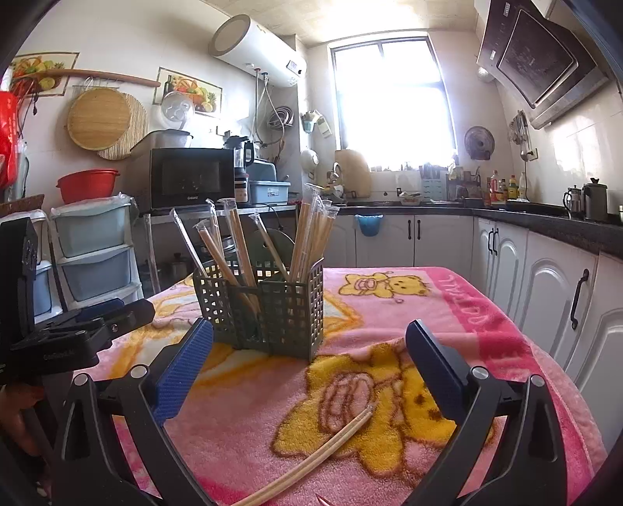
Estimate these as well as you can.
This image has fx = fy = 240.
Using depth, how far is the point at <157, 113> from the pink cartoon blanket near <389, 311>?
5.0 ft
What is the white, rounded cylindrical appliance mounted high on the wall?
It looks like a wall-mounted electric water heater.
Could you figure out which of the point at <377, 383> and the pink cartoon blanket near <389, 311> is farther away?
The pink cartoon blanket near <389, 311>
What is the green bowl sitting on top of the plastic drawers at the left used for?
The bowl-like container on top of those drawers is red, not green, and its use can't be told from the photo.
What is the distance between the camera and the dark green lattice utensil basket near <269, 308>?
0.9 ft
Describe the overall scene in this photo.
This is a kitchen with white cabinets, dark countertops and a bright window at the back. In the foreground, black gripper jaws reach over a table covered with a colorful cloth, where a holder of chopsticks stands. Appliances, storage drawers and cookware line the sides of the room.
